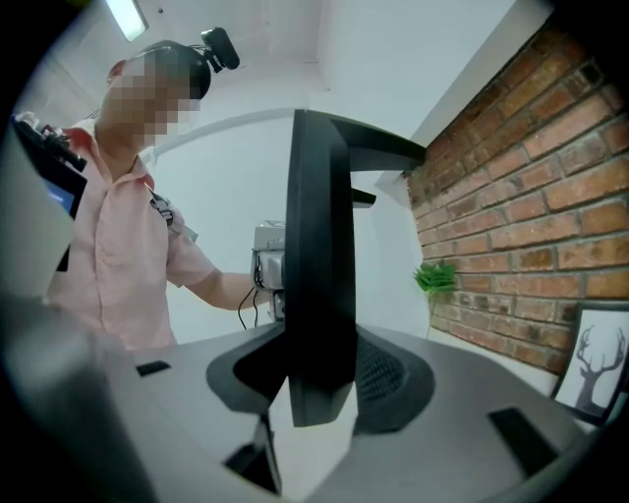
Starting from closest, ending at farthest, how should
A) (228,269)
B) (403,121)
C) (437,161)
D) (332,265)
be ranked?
(332,265), (403,121), (437,161), (228,269)

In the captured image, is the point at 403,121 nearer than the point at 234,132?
Yes

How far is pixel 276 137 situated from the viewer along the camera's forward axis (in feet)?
2.569

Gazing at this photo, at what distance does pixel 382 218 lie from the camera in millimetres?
595

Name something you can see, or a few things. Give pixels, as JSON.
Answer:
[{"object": "telephone", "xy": [269, 267]}]

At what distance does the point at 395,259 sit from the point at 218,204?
90.8 cm

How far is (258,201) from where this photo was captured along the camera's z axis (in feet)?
2.298

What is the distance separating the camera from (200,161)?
2.387 ft

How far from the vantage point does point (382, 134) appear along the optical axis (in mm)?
113

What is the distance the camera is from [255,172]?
0.727 m

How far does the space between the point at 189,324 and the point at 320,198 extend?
0.895 metres

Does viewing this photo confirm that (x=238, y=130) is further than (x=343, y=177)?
Yes

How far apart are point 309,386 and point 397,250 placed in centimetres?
60.3

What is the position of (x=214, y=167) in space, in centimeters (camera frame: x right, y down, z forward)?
(-64.2, -49.8, 72.5)

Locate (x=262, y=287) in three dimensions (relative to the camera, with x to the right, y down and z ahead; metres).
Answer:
(-0.077, 0.052, 0.190)

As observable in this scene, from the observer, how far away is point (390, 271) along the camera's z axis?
1.852ft

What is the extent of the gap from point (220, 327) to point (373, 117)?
1.088m

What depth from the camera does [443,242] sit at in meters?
0.442
